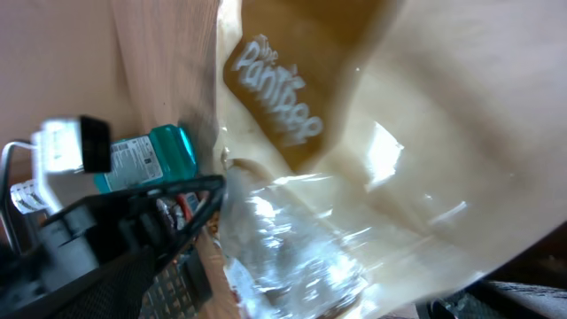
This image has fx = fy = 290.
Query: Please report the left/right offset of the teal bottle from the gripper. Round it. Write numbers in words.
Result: Fifteen centimetres to the left.
